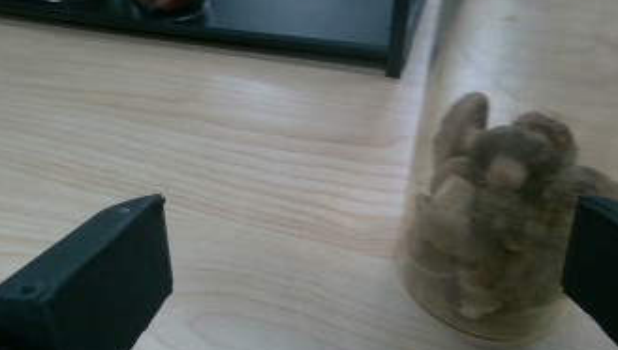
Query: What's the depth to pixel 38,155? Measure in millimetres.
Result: About 213 mm.
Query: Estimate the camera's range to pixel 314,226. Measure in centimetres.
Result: The depth is 17.1 cm.
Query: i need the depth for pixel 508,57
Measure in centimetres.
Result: It's about 8.6 cm away.
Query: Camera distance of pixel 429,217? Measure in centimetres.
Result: I'd estimate 12.0 cm.
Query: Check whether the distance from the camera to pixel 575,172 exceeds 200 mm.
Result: No
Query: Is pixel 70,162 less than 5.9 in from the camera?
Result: No
